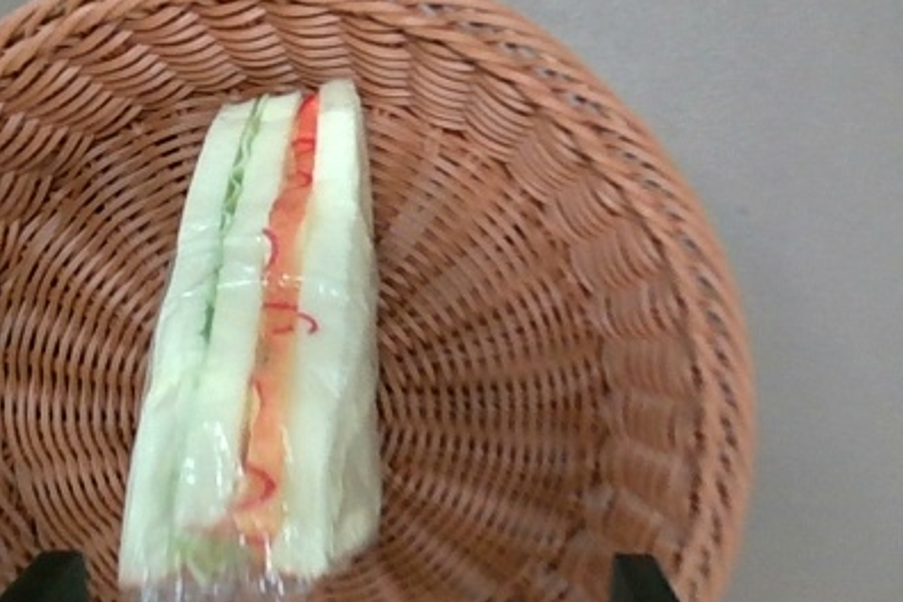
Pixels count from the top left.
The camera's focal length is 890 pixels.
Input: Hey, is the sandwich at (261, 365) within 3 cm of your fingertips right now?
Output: No
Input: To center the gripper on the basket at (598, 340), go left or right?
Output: Right
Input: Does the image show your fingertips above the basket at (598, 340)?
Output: No
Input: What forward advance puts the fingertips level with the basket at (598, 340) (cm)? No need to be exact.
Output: 14 cm
